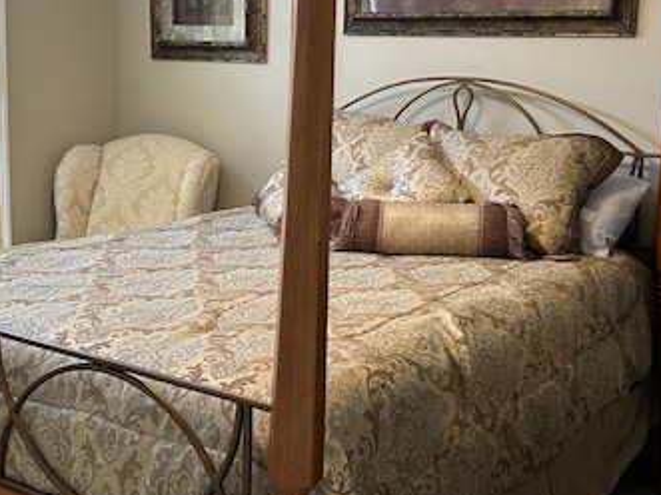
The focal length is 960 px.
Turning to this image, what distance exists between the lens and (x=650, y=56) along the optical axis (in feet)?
11.1

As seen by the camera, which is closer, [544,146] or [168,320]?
[168,320]

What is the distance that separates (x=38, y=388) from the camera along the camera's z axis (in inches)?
78.1

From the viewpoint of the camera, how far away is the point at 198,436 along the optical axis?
1768mm

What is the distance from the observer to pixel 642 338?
3123 mm

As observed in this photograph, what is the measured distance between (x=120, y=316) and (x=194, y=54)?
2.43m

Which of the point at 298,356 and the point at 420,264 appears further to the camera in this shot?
the point at 420,264

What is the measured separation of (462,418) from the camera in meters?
2.13

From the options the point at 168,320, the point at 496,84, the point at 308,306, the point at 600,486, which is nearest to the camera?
the point at 308,306

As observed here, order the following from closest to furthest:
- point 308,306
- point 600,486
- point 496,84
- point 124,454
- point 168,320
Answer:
point 308,306 < point 124,454 < point 168,320 < point 600,486 < point 496,84

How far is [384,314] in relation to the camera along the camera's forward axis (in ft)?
7.61

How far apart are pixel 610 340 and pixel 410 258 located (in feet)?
2.10

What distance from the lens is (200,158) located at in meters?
4.25

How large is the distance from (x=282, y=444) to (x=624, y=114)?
2335mm

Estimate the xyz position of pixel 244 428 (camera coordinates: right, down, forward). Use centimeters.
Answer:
(-15, 31, 166)

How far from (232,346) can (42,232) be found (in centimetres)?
269

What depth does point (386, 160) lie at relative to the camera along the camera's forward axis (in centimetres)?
337

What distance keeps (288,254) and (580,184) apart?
1.87 m

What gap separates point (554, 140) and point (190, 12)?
6.42ft

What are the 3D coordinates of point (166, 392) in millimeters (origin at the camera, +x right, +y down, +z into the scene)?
(-312, 275, 1842)

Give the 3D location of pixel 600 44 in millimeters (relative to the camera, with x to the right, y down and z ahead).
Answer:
(962, -725, 3450)

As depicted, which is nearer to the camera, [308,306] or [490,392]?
[308,306]

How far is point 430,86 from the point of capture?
12.5 ft
